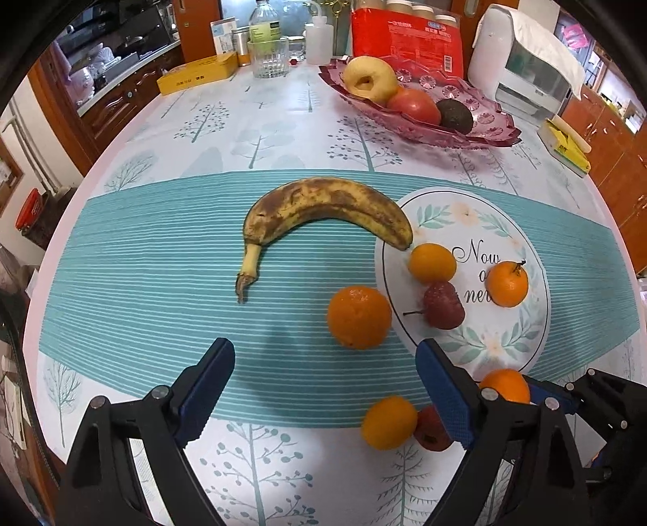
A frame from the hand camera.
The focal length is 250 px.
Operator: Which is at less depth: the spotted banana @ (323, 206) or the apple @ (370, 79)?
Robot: the spotted banana
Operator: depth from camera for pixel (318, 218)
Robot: 21.3 centimeters
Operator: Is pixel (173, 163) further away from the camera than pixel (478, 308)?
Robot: yes
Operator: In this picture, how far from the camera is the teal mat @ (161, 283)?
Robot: 18.4 centimeters
